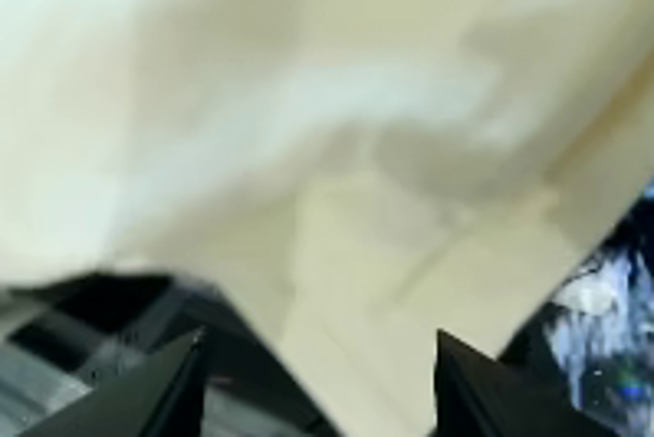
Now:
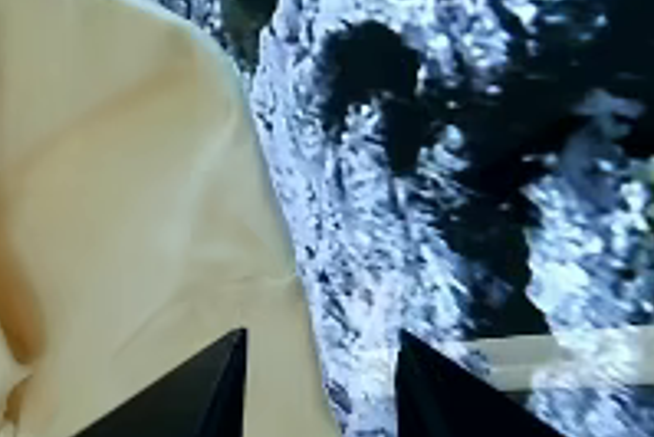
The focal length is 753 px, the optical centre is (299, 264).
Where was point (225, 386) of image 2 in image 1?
on the gripper
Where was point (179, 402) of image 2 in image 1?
on the gripper
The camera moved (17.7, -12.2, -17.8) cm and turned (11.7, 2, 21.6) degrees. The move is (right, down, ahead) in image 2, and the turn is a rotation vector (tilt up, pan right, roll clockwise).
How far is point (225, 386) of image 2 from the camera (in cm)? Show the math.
In image 1: it moves with the camera, so can't triangulate
Depth by eye ≈ 14.2 cm
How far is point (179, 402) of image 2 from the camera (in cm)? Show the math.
In image 1: it moves with the camera, so can't triangulate
Depth by eye ≈ 12.9 cm
